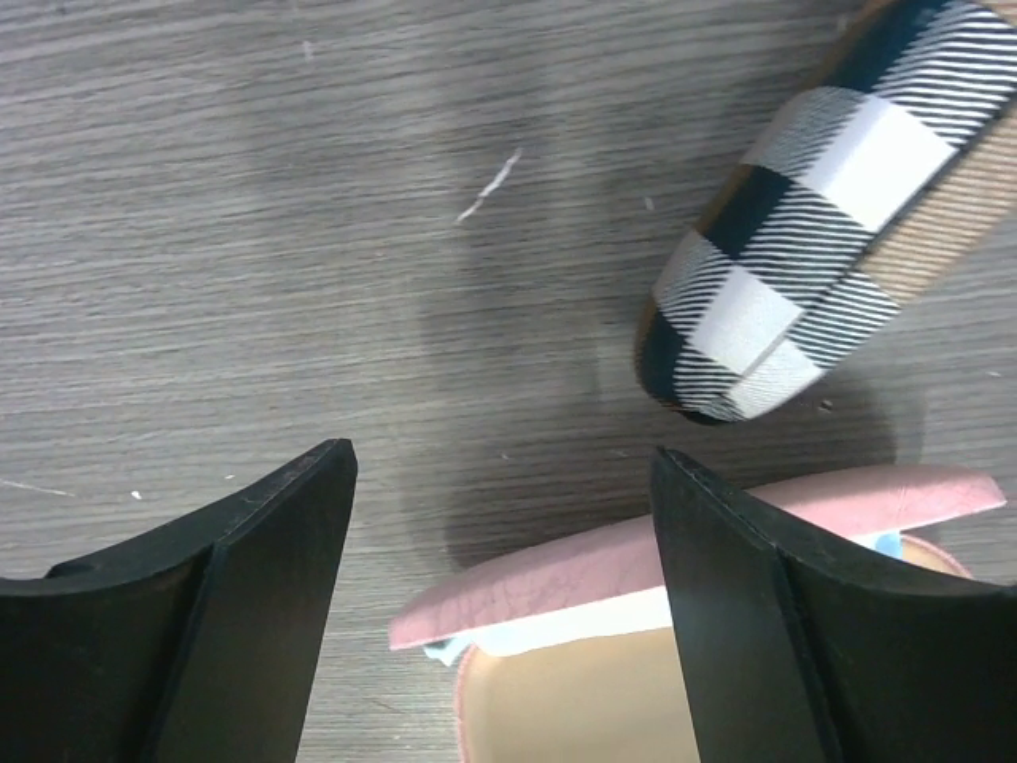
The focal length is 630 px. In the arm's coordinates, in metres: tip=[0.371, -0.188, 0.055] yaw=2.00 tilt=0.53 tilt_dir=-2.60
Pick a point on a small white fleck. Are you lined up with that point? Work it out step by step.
Small white fleck: at (493, 186)
Spot straight below the gripper: (509, 395)
Error right in the image ≈ -0.005 m
Error up in the image ≈ 0.061 m
Image right, in the arm's axes = (cos(yaw), sin(yaw)) = (cos(2.00), sin(2.00)) = (-0.416, 0.909)
Image up, in the arm's axes = (-sin(yaw), cos(yaw)) = (-0.909, -0.416)
Move = error right * image right + error up * image up = -0.005 * (-0.416, 0.909) + 0.061 * (-0.909, -0.416) = (-0.053, -0.030) m
New position = tip + move = (0.371, -0.188) + (-0.053, -0.030) = (0.318, -0.218) m
Distance to move = sqrt((-0.053)^2 + (-0.030)^2) = 0.061 m
Lined up (within 0.02 m)? 0.061 >= 0.02, so no
